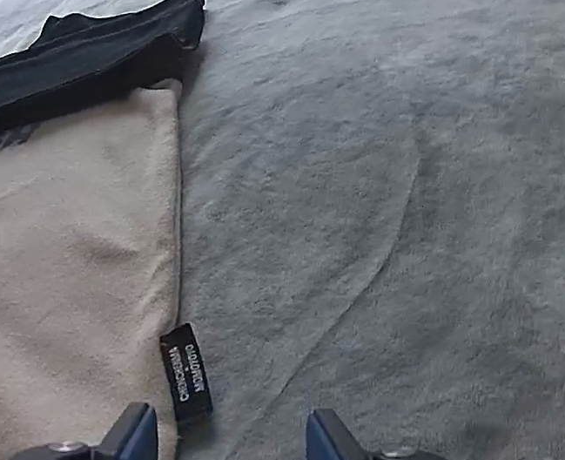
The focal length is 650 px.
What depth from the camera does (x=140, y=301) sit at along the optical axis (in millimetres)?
240

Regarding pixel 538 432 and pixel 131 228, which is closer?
pixel 538 432

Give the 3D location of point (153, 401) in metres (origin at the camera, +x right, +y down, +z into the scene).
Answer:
(-0.041, 0.055, 0.200)

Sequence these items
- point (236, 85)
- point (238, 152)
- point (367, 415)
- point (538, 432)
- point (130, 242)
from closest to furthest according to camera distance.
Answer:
1. point (538, 432)
2. point (367, 415)
3. point (130, 242)
4. point (238, 152)
5. point (236, 85)

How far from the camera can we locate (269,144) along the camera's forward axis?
0.305 m

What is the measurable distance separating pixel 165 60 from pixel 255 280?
19.8cm

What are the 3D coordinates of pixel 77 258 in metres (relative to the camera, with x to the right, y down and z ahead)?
(-0.089, 0.012, 0.272)

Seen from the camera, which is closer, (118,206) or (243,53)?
(118,206)

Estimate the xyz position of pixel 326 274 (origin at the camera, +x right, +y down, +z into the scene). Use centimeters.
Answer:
(1.6, 1.6, 23.2)

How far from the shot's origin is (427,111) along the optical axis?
0.292m

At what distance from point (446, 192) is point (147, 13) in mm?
335

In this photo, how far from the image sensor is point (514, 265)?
0.209 meters

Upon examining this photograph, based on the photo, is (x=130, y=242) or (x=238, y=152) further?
(x=238, y=152)

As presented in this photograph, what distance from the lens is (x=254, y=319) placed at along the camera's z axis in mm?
225

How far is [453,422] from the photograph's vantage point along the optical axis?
6.82 inches

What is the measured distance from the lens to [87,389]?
0.210 meters

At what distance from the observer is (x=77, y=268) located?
0.266 meters

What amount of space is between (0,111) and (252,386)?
11.59 inches

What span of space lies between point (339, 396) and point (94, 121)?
25.3 cm

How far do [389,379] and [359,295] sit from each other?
0.037m

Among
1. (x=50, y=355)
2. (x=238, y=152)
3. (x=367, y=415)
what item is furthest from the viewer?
(x=238, y=152)

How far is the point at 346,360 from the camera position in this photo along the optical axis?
0.201 meters

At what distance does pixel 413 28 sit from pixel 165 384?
0.261 meters
